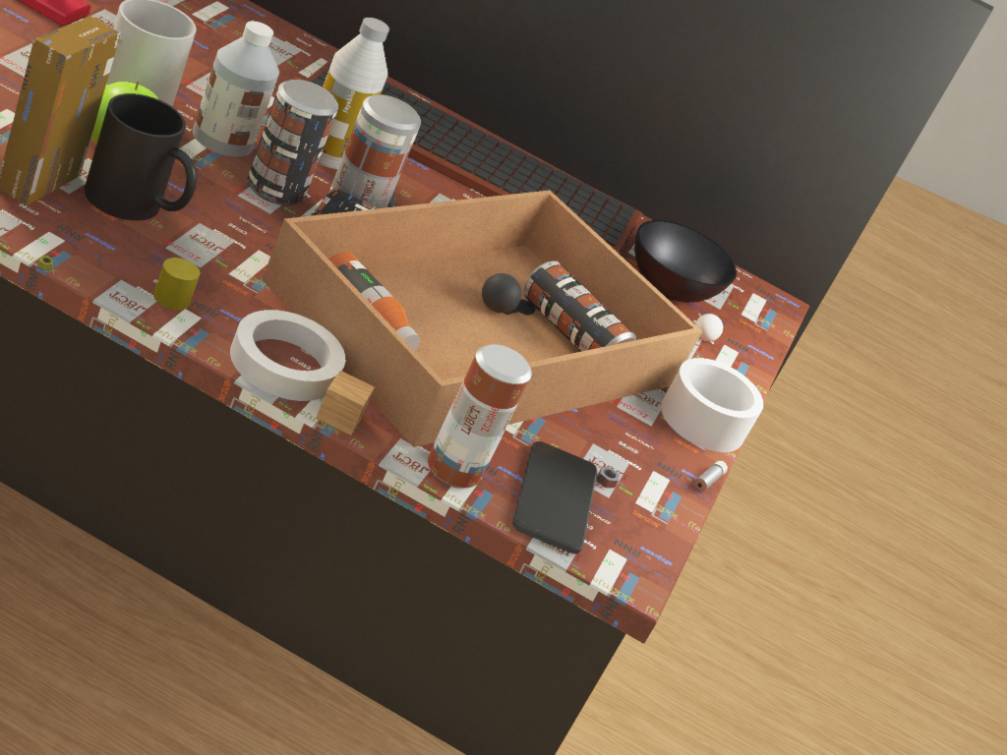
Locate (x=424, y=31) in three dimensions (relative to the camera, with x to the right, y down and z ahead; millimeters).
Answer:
(-99, -433, 2178)

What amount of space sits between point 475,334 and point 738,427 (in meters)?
0.288

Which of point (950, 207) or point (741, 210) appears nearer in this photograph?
point (741, 210)

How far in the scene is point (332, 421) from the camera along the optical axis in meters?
1.592

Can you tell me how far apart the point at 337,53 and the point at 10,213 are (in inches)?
17.20

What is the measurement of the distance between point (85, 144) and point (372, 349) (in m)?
0.372

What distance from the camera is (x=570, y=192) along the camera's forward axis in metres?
2.116

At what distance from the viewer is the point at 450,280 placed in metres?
1.873

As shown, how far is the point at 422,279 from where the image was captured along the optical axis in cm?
185.3

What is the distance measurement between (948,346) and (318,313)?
3.051 metres

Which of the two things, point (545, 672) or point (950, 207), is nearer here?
point (545, 672)

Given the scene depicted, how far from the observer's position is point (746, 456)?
144.07 inches

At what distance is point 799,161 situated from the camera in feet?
6.838

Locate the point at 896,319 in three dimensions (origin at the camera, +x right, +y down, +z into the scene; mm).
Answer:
(1006, -150, 4451)

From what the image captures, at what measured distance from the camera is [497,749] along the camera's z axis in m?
2.649

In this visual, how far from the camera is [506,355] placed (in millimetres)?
1547

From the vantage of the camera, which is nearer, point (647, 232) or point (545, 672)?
point (647, 232)

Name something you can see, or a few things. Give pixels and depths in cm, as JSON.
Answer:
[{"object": "ball", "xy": [502, 293], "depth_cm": 182.8}, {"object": "bottle", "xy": [237, 93], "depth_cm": 186.5}]
